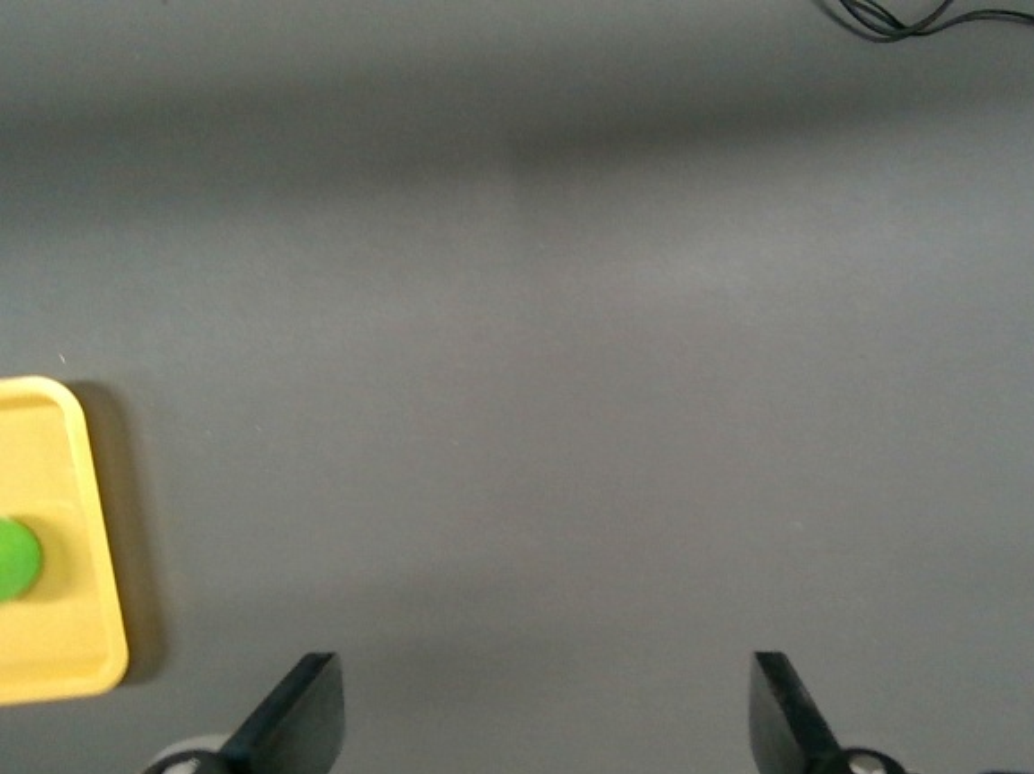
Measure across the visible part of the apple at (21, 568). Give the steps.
True span ≈ 5.9 cm
Opposite edges: (21, 524), (21, 595)
Span in pixels = 595 − 524 = 71 px
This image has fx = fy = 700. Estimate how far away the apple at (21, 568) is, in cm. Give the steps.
Distance from the camera = focal length × true span ÷ span in pixels = 700 × 5.9 ÷ 71 = 58.2 cm
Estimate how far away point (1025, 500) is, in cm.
57.2
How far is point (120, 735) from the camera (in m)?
0.60
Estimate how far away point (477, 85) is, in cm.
54.1
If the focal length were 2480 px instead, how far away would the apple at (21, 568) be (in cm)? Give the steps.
Distance from the camera = focal length × true span ÷ span in pixels = 2480 × 5.9 ÷ 71 = 206.1 cm
